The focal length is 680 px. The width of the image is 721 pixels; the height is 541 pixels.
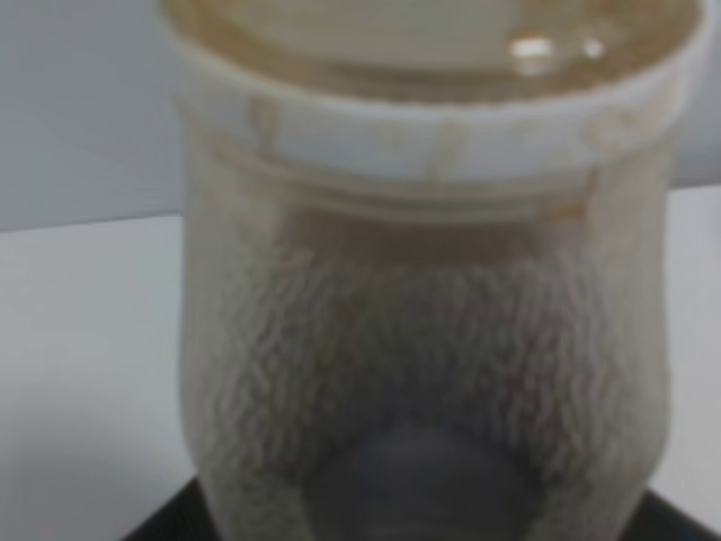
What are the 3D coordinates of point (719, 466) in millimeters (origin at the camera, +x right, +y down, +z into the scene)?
(151, 83, 289)

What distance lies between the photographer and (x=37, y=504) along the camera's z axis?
10.99 inches

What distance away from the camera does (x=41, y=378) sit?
0.334m

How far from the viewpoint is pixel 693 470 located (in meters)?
0.288

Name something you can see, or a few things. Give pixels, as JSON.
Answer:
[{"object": "bottle", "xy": [417, 338]}]

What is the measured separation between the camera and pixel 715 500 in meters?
0.276

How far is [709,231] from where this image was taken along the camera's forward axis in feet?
1.352

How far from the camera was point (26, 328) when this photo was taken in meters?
0.361

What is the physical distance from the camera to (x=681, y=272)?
1.264 ft

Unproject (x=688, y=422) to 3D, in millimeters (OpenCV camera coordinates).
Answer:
(147, 69, 308)

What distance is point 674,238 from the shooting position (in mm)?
408
